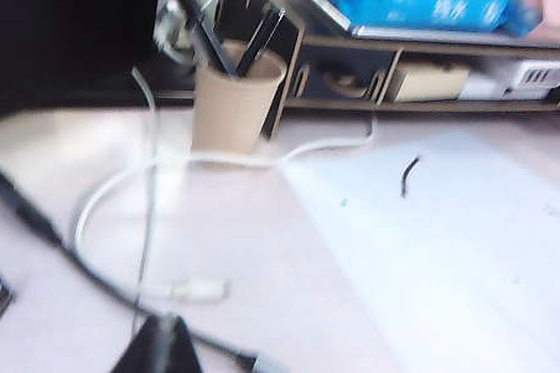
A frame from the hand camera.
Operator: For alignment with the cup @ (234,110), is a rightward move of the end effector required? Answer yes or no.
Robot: Yes.
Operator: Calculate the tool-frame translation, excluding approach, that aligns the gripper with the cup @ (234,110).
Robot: Move 1.6 centimetres right and 13.7 centimetres down.
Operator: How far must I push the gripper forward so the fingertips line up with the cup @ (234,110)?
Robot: About 32.6 centimetres, forward only.
